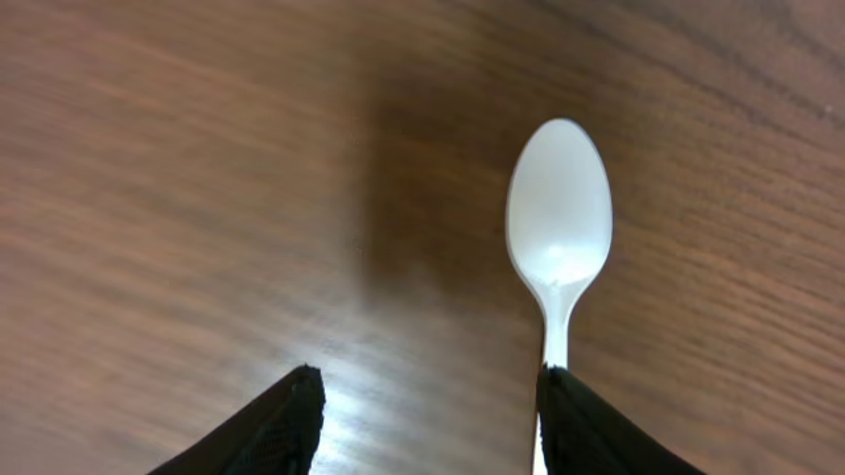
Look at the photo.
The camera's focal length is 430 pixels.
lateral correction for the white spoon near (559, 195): Right
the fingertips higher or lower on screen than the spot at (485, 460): Higher
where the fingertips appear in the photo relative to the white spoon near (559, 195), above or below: Below
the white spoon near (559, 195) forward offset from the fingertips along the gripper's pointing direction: 0.07 m
